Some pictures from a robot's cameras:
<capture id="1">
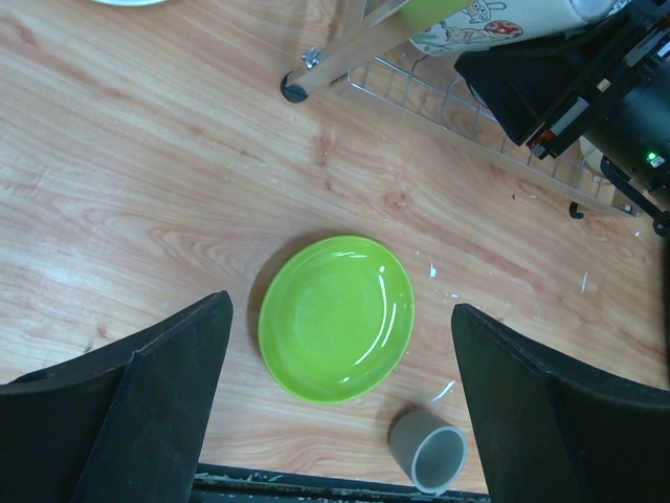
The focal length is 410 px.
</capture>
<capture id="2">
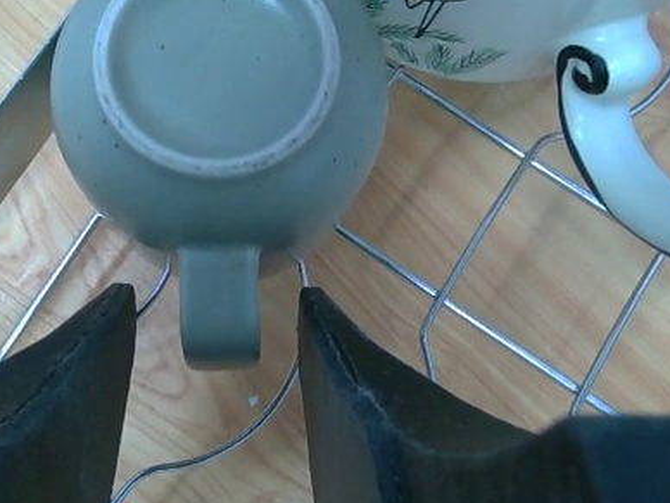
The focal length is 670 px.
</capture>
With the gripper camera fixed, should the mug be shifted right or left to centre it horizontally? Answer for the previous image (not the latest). left
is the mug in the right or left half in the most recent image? left
